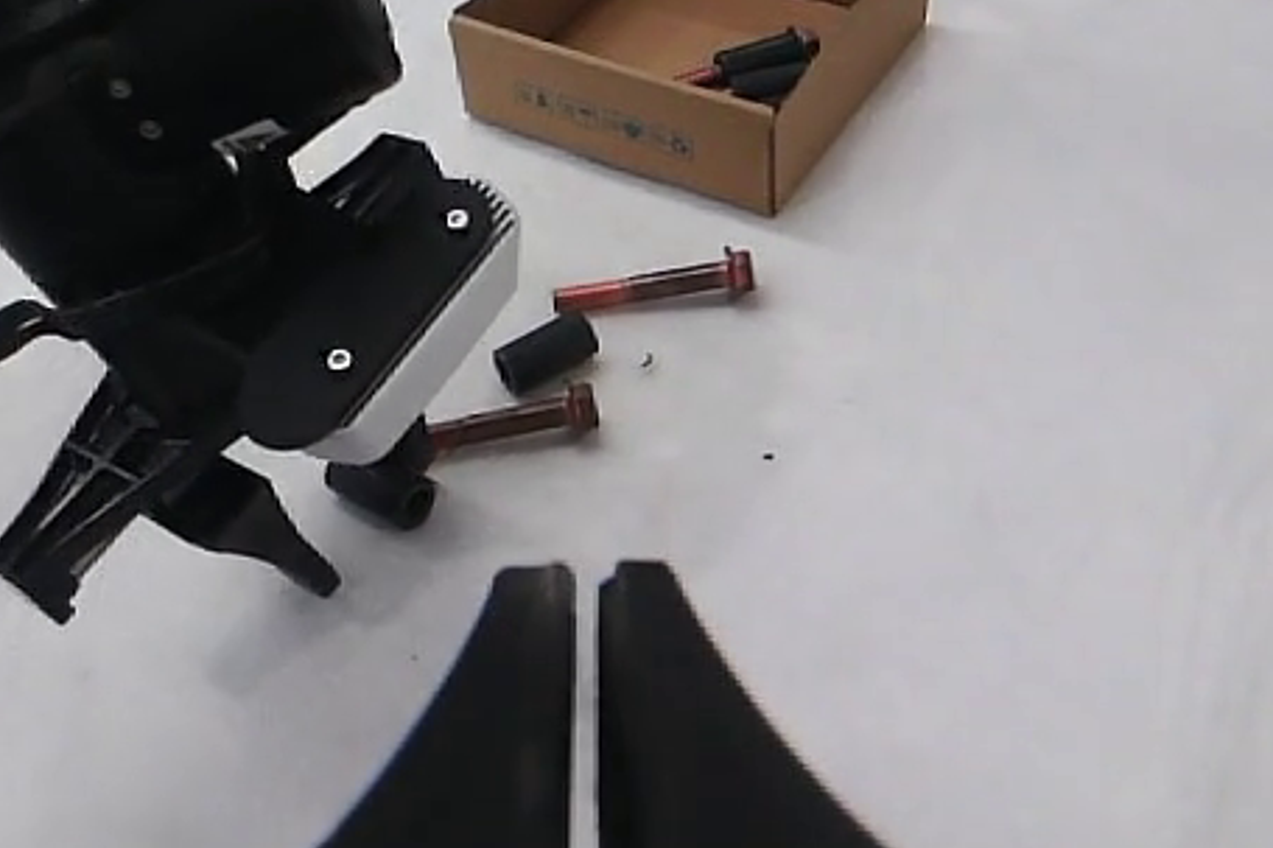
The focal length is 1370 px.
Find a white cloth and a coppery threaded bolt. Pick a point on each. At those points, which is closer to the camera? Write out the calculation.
White cloth: pixel (1081, 572), depth ≈ 40.8 cm
Coppery threaded bolt: pixel (572, 415), depth ≈ 45.4 cm
Comparison: 40.8 < 45.4
Closer: white cloth
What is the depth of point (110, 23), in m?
0.28
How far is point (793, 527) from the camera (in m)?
0.43
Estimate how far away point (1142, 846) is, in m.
0.35
